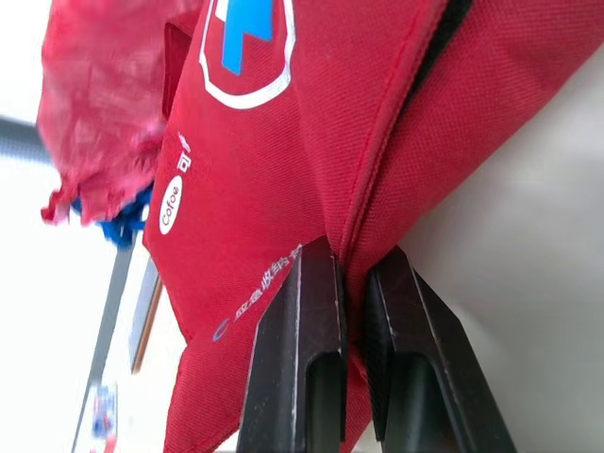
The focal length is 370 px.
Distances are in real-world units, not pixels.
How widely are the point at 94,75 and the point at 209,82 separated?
0.183 metres

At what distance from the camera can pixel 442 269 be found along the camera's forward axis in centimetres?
9.6

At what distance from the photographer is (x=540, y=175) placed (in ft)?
0.262

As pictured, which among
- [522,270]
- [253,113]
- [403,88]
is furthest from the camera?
[253,113]

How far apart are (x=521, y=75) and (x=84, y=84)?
0.302 m

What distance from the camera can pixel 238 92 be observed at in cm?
12.8

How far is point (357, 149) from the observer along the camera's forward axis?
70mm

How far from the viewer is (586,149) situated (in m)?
0.073

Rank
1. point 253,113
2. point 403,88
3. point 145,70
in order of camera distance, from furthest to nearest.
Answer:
1. point 145,70
2. point 253,113
3. point 403,88

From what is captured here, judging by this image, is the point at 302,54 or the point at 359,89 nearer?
the point at 359,89

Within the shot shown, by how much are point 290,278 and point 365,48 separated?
0.046 metres

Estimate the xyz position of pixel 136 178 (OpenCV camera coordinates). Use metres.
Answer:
(-0.128, -0.036, 0.280)

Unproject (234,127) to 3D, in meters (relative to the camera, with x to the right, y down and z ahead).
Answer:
(-0.024, -0.035, 0.130)

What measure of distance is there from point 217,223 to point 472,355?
110 millimetres

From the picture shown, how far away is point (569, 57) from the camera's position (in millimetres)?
66

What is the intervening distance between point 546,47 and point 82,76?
0.305 meters

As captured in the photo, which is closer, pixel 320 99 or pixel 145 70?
pixel 320 99

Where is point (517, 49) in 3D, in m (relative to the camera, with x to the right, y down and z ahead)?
(0.036, -0.029, 0.060)

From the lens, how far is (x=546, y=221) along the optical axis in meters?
0.079

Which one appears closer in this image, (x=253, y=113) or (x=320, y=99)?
(x=320, y=99)

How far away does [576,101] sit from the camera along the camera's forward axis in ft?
0.241

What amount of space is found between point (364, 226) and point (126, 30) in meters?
0.259

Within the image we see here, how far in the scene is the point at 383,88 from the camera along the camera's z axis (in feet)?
0.214
